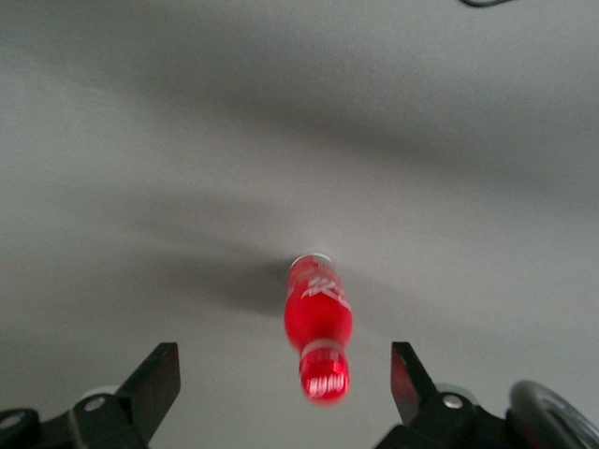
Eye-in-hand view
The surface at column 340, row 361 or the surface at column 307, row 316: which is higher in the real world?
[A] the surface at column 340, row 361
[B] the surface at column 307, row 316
A
